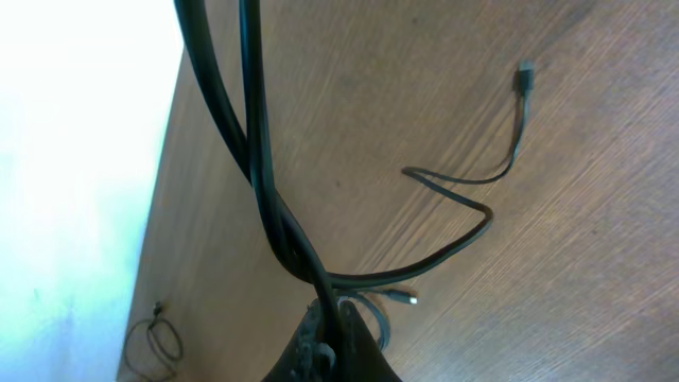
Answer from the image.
Estimate how far the spot at pixel 40,333 lies from the spot at pixel 643,194 in the physical scene. A rough figure will do. 89 centimetres.
Out of the spot at pixel 40,333 and the spot at pixel 22,276, which is closer in? The spot at pixel 22,276.
How far off is the spot at pixel 578,306 from whoever took this picture? A rough figure will do. 30 centimetres.
